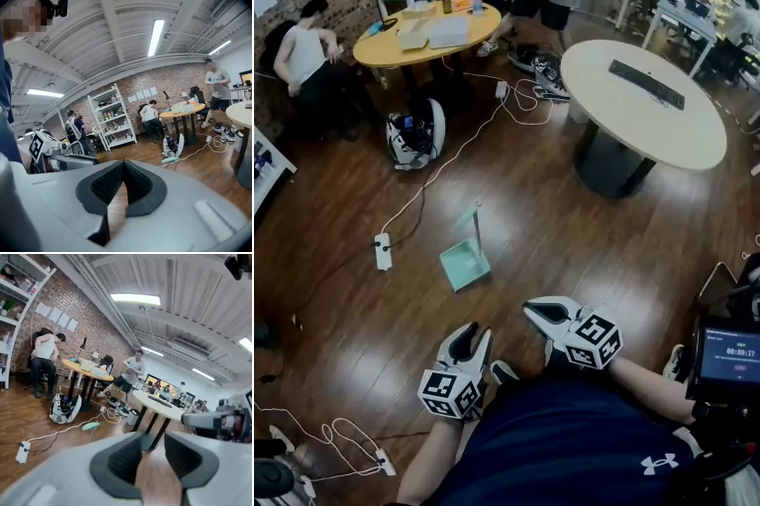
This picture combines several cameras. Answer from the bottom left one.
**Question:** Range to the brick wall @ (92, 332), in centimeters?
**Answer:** I'd say 271.0 centimeters.

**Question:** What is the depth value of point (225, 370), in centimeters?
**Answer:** Approximately 237.0 centimeters.

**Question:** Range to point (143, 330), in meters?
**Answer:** I'd say 3.592 meters.

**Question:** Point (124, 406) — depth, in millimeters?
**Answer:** It's roughly 2086 millimeters from the lens.

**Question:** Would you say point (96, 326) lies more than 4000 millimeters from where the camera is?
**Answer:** No

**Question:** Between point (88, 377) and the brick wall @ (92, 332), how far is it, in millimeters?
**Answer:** About 1947 millimeters.

